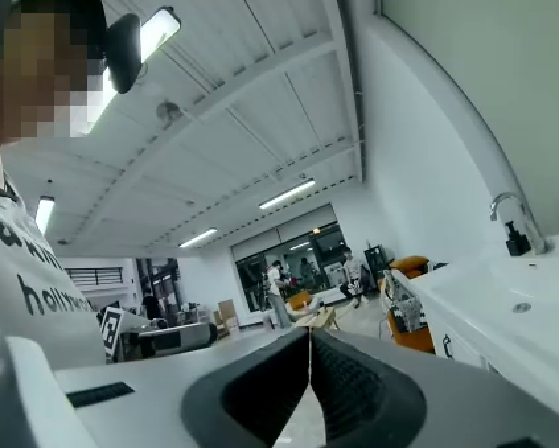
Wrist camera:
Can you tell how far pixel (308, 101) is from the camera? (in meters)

2.193 m

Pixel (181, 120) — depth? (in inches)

73.4 in

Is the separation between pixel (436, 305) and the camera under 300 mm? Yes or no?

no

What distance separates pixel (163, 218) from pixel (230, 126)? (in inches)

103.0 in

